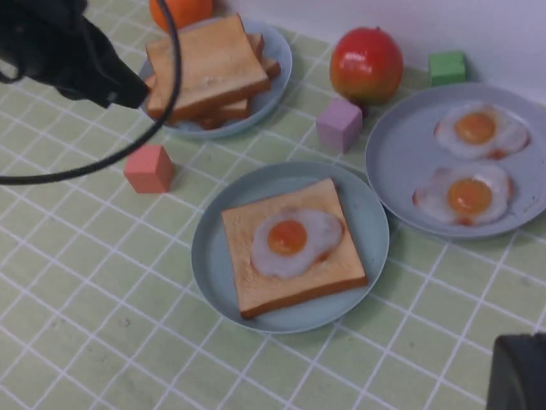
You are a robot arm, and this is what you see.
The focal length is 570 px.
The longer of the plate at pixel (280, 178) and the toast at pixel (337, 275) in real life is the plate.
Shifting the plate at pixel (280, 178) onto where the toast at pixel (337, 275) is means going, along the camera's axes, 0.05 m to the right, 0.10 m down and 0.09 m back.
